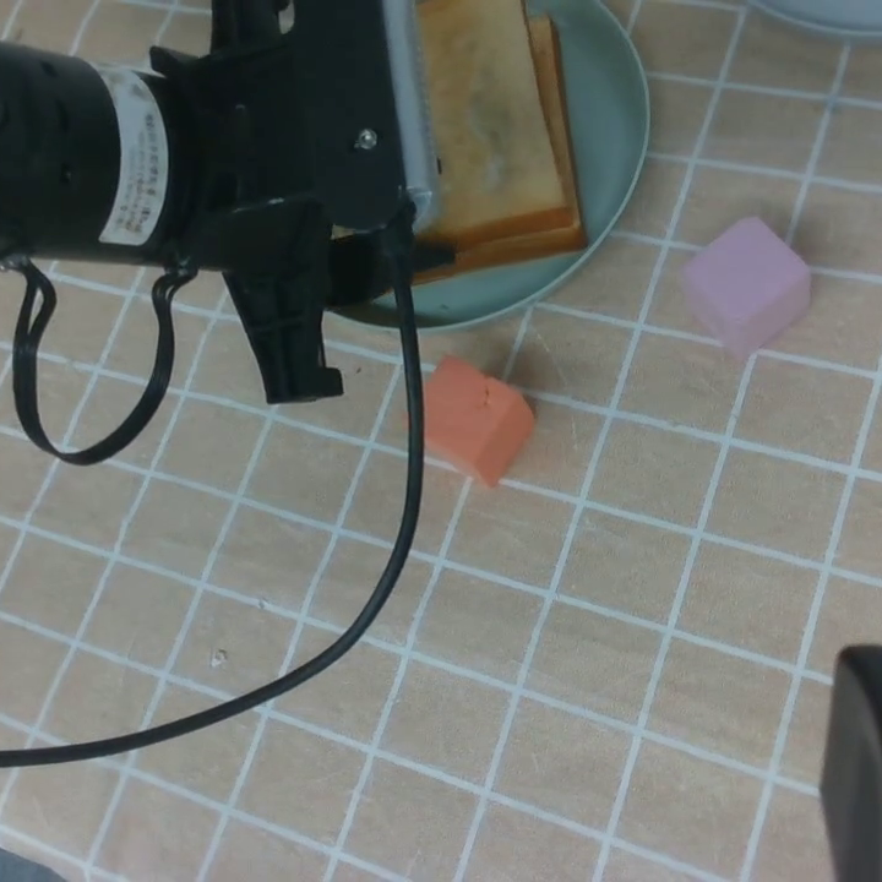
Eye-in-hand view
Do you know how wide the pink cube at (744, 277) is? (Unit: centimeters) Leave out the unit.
4.2
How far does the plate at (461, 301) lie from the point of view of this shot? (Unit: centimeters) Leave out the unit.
48.6
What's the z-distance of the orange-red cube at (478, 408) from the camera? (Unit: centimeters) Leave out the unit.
43.3
